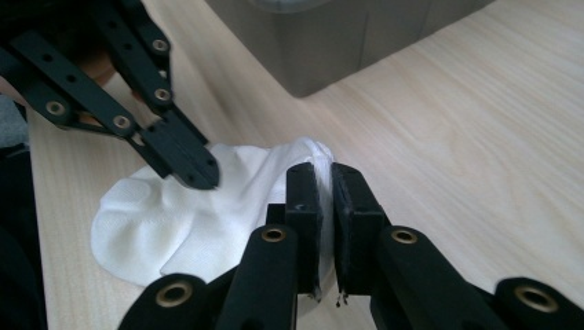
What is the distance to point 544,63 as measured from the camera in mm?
217

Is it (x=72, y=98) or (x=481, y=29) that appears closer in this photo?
(x=72, y=98)

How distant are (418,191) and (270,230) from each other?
12.8 centimetres

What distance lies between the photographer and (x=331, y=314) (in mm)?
142

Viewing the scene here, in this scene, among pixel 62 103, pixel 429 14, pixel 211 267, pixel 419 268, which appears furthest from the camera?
pixel 429 14

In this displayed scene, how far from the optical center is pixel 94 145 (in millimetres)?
214

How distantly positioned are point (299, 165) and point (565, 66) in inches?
9.31

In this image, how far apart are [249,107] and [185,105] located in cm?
5.1

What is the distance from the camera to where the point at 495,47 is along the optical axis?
0.23 meters

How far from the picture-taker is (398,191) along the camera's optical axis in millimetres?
173

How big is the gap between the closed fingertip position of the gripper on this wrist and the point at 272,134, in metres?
0.10

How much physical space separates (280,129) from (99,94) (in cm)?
11.1

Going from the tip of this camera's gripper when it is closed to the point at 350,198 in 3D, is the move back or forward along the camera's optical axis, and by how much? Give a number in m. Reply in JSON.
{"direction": "back", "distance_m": 0.035}

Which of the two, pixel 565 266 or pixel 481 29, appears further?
pixel 481 29

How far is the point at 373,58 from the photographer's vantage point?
8.84 inches

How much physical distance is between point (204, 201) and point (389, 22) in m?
0.17

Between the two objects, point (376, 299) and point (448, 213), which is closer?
point (376, 299)

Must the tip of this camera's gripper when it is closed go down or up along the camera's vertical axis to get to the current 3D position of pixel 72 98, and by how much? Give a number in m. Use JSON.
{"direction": "up", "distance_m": 0.033}

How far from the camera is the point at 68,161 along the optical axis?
207mm

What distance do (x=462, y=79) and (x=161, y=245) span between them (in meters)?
0.23

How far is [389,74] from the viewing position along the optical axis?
224mm

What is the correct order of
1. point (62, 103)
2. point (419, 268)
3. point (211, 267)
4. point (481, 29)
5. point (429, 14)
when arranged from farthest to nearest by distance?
point (481, 29) → point (429, 14) → point (211, 267) → point (62, 103) → point (419, 268)

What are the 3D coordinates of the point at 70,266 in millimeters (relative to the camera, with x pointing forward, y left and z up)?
(166, 124, -57)

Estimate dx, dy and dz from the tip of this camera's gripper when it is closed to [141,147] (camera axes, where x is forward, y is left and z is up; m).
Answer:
(0.019, 0.075, 0.014)

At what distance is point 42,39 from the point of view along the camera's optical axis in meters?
0.11

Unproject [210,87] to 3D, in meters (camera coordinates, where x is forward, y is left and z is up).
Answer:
(0.235, 0.064, 0.061)

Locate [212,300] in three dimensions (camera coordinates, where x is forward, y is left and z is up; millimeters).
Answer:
(58, 15, -27)
